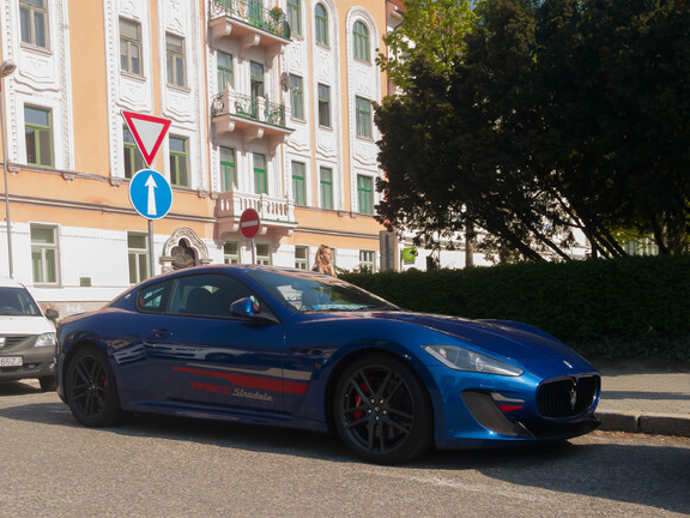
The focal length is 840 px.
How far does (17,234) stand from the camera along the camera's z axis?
23.5m

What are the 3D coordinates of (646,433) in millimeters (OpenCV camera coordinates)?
(2432, 1407, 6795)

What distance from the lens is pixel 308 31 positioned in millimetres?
35086

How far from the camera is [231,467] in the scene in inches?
217

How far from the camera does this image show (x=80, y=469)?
17.9ft

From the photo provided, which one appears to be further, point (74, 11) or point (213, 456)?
point (74, 11)

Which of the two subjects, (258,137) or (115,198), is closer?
(115,198)

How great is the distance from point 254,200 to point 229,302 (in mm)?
24431

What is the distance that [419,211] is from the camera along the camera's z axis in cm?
1695

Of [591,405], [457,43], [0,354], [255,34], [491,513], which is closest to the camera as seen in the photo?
[491,513]

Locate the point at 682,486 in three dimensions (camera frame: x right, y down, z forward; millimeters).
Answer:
(1941, 1307, 4847)

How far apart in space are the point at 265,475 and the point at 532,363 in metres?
1.85

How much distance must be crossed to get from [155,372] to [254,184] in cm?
2570

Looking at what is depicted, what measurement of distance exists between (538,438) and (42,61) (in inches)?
900

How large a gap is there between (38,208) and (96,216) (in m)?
2.04

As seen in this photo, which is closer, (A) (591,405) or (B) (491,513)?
(B) (491,513)

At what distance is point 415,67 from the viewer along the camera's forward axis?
53.2 feet

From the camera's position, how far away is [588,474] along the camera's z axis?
204 inches

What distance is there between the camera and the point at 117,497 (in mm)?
4712

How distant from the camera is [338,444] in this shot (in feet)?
20.7

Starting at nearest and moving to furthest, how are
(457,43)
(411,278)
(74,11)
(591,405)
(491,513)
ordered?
(491,513) < (591,405) < (411,278) < (457,43) < (74,11)

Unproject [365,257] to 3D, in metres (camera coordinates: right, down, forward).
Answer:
(0.95, -0.08, 38.07)

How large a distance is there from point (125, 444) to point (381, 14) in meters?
35.6
